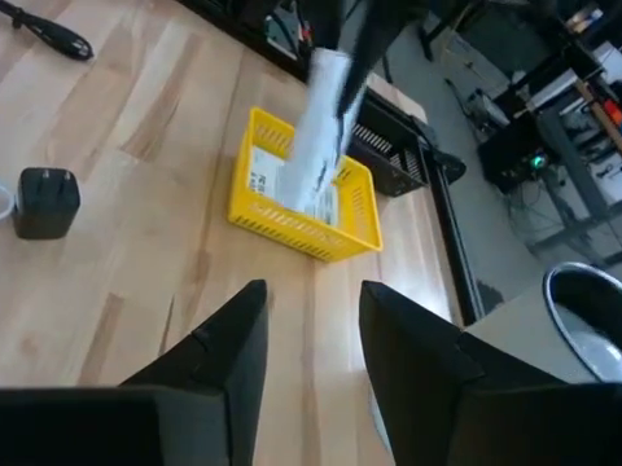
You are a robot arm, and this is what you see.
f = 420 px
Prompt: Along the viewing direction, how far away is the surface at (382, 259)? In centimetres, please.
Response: 50.0 centimetres

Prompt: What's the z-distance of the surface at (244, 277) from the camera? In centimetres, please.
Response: 35.9 centimetres

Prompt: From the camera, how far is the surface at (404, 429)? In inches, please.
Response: 3.1 inches

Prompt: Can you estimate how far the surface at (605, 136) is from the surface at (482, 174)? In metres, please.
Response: 0.927 metres

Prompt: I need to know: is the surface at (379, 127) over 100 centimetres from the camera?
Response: no

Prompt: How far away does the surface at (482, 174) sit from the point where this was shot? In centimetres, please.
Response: 344.4 centimetres

